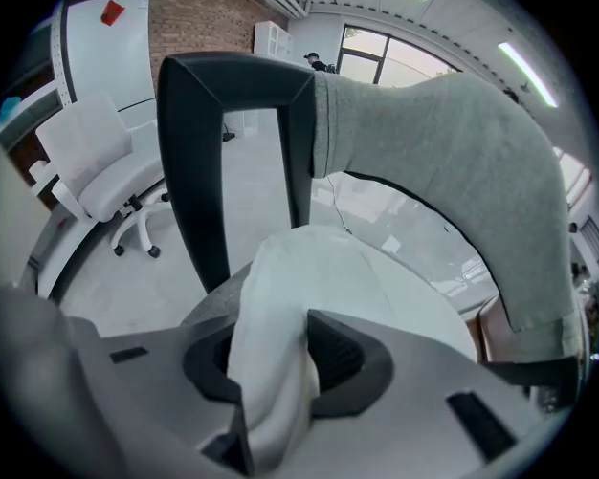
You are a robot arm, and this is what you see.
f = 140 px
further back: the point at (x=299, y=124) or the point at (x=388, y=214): the point at (x=388, y=214)
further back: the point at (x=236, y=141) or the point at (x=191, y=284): the point at (x=236, y=141)
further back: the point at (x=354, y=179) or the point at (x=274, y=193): the point at (x=354, y=179)
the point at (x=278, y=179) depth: 110.2 cm
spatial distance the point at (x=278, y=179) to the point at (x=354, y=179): 70.4 cm
